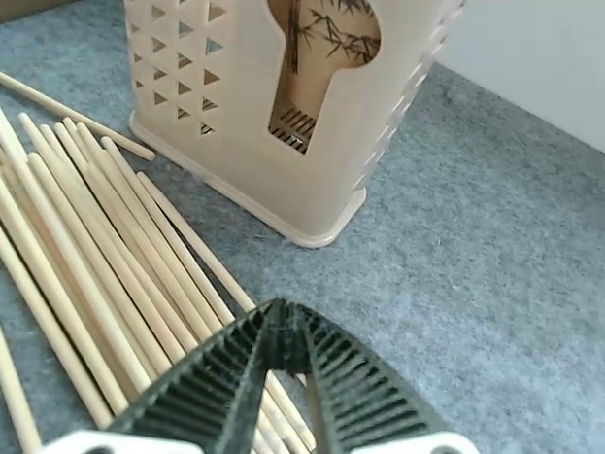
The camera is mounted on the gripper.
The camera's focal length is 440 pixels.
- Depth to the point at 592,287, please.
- 11.1in
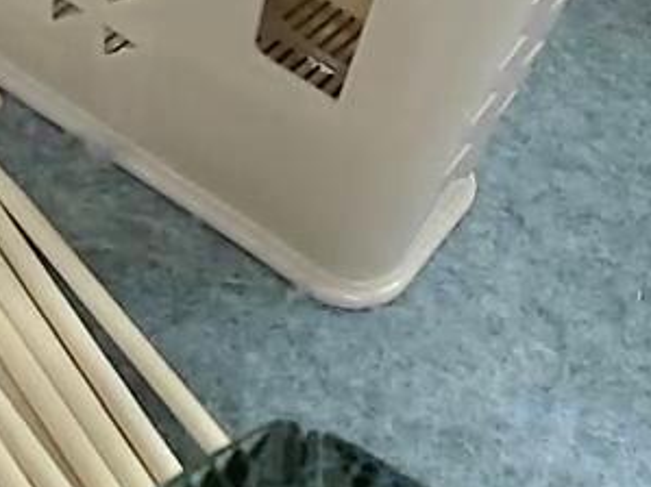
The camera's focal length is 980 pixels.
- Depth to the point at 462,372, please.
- 9.4in
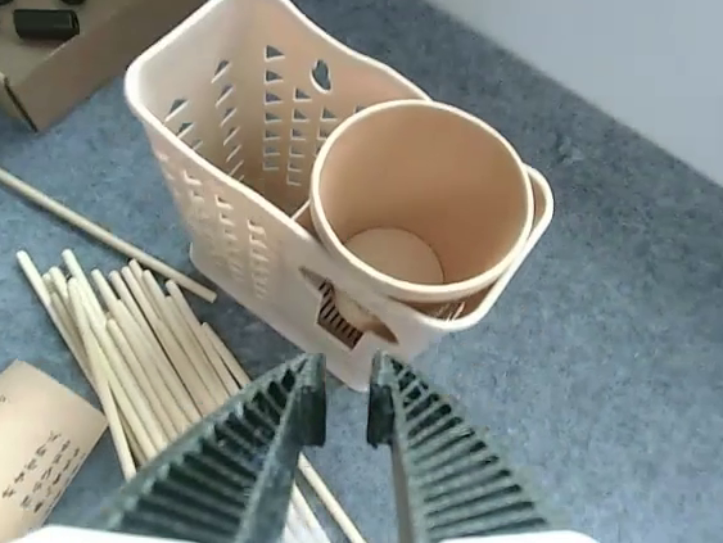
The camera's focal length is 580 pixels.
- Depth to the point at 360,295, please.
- 7.8in
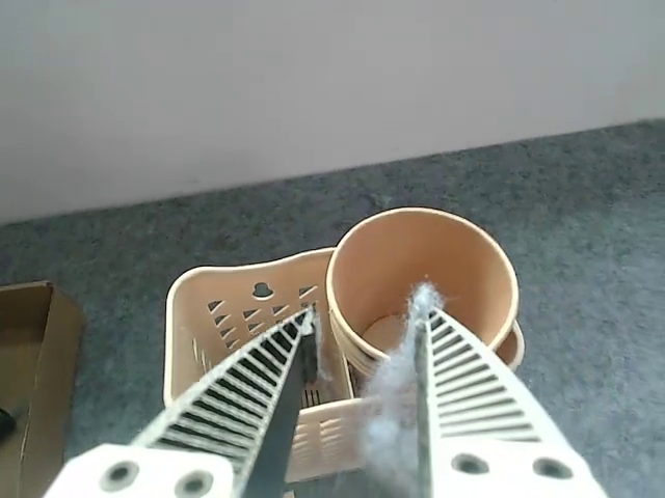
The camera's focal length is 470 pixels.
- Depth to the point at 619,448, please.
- 12.6in
